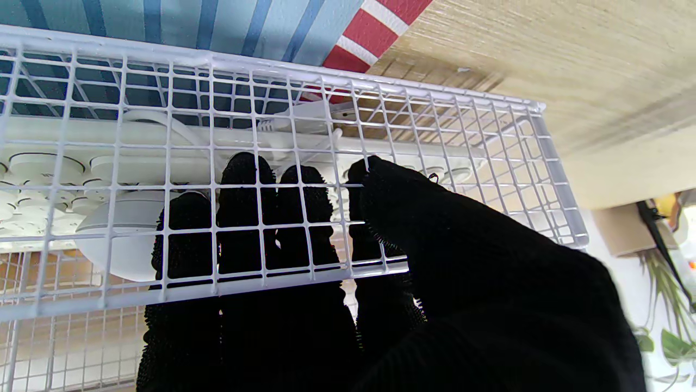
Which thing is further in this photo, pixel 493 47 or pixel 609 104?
pixel 609 104

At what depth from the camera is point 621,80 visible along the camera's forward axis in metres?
0.189

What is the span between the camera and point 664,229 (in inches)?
28.85

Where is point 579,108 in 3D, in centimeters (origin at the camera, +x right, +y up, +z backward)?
(18.1, 6.7, -22.1)

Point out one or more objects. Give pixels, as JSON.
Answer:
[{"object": "mouse", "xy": [119, 239]}]

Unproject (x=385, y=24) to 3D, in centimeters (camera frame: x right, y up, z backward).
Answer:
(2.0, 7.2, -12.3)

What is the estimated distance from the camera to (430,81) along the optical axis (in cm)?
16.5

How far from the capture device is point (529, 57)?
0.512 feet

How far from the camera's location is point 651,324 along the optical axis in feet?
2.218

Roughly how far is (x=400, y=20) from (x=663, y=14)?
13.0cm

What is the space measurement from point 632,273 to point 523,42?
2.928 feet

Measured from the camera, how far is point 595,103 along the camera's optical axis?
0.216 metres

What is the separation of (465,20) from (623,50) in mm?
108

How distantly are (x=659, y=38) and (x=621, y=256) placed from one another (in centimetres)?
82.4

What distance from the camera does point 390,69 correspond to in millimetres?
151

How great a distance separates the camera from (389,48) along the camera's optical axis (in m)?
0.136

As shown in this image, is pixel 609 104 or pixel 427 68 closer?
pixel 427 68

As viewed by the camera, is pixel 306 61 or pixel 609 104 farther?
pixel 609 104
